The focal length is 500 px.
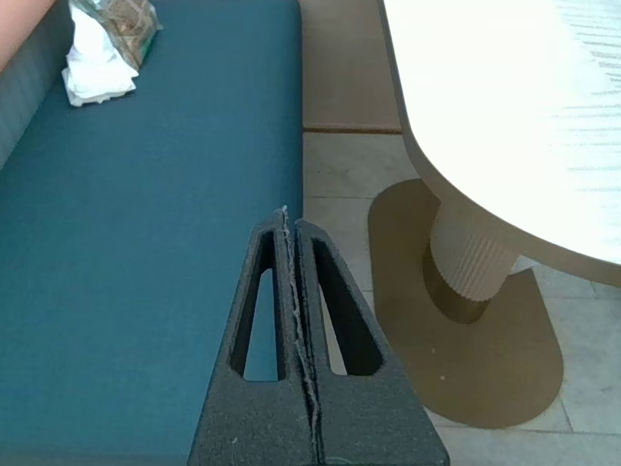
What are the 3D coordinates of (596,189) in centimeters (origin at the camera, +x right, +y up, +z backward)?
(20.6, 3.2, -39.3)

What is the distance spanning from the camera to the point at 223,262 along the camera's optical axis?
71.1 cm

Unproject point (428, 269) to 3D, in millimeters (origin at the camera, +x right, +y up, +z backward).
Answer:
(286, -91, -1286)

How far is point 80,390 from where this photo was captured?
1.863 ft

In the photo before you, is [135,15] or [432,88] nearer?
[432,88]

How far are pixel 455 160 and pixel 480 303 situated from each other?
82.3 cm

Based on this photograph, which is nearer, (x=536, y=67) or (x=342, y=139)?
(x=536, y=67)

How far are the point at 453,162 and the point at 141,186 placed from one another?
0.561 meters

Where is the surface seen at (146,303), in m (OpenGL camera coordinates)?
(-0.224, -0.094, -0.655)

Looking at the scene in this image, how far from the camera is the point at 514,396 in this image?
43.85 inches

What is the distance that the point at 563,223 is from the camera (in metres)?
0.366

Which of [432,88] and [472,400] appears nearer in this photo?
[432,88]

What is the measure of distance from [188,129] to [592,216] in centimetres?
71.4

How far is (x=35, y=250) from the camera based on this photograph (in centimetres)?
70.4

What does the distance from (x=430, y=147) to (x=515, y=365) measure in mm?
902

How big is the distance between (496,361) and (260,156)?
714 mm

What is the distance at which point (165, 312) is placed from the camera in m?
0.646

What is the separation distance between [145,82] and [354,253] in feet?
2.240

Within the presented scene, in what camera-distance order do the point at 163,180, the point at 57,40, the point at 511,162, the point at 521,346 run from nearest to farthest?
the point at 511,162 → the point at 163,180 → the point at 57,40 → the point at 521,346

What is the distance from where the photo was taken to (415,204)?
58.46 inches

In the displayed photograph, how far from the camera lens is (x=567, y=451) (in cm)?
105.8

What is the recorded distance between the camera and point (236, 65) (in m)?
1.081

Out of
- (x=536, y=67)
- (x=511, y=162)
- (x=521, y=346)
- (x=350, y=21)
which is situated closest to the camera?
(x=511, y=162)
